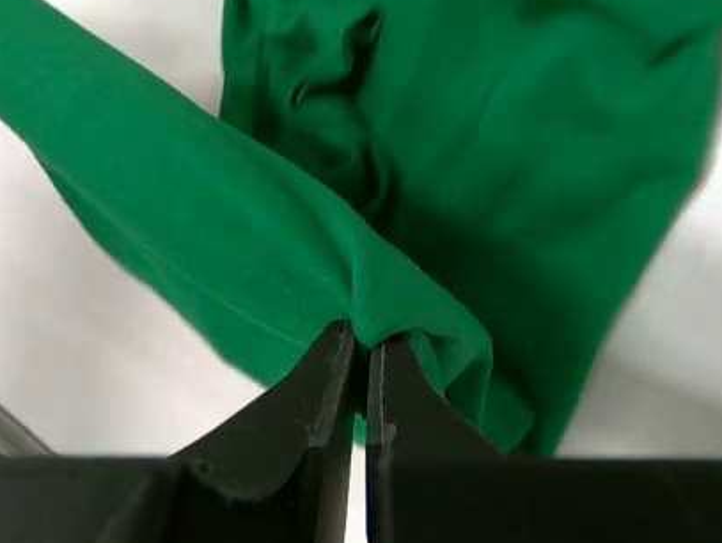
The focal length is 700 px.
What's farther from the viewpoint: pixel (190, 428) or the cloth @ (538, 61)?
(A) pixel (190, 428)
(B) the cloth @ (538, 61)
(A)
Depth reading at pixel (62, 313)?
(A) 159 centimetres
(B) 87 centimetres
(C) 48 centimetres
(C)
How far from the camera would you say pixel (146, 137) is?
(A) 12 centimetres
(B) 18 centimetres
(B)
Depth of pixel (361, 70) from the viewer?
(A) 50 centimetres
(B) 15 centimetres
(C) 90 centimetres
(D) 28 centimetres
(D)
Can you tell how far pixel (359, 47) is from the camera?
(A) 28 centimetres
(B) 129 centimetres
(C) 60 centimetres
(D) 13 centimetres
(A)
Find the depth of pixel (575, 128).
(A) 23 centimetres
(B) 16 centimetres
(A)
Is pixel (361, 243) less than 6.5 centimetres away from where the picture was taken?
(A) Yes
(B) No
(B)
